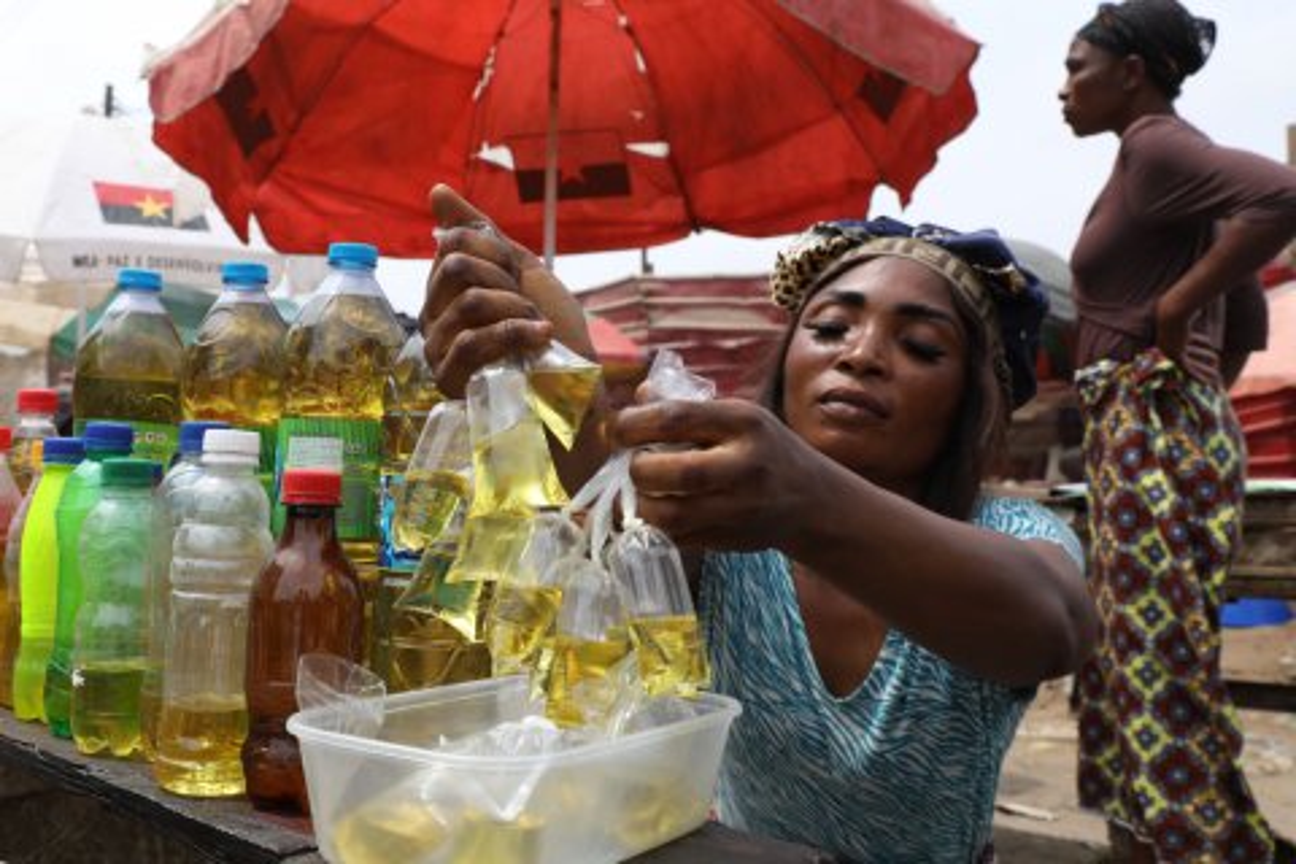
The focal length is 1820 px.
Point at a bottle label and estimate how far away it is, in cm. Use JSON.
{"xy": [341, 457], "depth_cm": 125.3}
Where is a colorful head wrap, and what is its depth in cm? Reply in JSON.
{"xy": [946, 260], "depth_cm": 140.1}
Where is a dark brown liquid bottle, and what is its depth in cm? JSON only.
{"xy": [295, 630], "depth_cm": 117.7}
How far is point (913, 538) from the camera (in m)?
1.09
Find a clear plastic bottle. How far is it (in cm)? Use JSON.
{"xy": [341, 395], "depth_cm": 134.9}
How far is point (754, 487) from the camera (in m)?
1.02
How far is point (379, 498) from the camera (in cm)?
130.1
